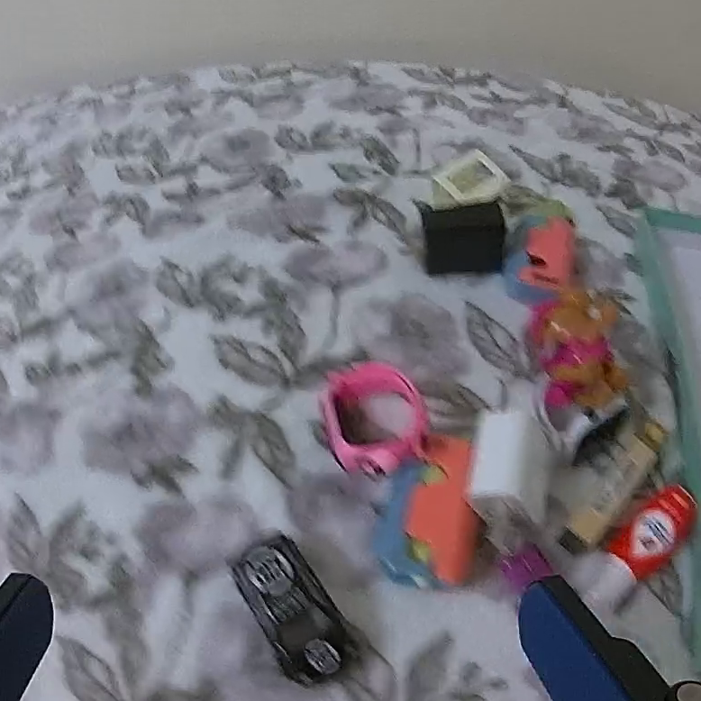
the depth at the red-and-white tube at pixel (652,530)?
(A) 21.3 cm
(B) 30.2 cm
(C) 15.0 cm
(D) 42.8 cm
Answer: (A) 21.3 cm
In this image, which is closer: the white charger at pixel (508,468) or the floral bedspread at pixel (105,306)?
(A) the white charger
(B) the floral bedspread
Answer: (A) the white charger
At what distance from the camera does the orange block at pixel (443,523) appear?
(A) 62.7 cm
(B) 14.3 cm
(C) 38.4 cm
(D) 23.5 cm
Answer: (D) 23.5 cm
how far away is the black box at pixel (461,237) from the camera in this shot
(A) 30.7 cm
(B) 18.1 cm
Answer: (A) 30.7 cm
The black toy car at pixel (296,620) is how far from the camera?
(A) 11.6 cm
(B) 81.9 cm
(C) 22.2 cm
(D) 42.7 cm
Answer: (C) 22.2 cm
